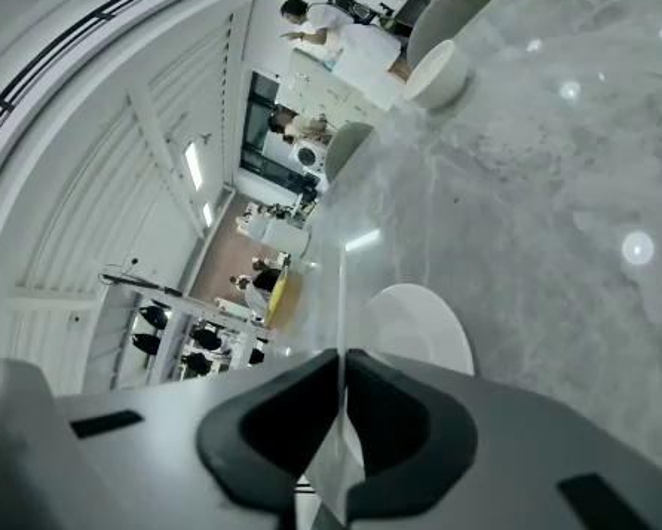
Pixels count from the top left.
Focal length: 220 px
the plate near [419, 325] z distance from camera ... 16.5cm
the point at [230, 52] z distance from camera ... 238.2cm
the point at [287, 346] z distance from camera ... 50.4cm
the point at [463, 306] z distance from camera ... 14.2cm
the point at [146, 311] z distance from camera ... 147.0cm
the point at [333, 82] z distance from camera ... 228.8cm
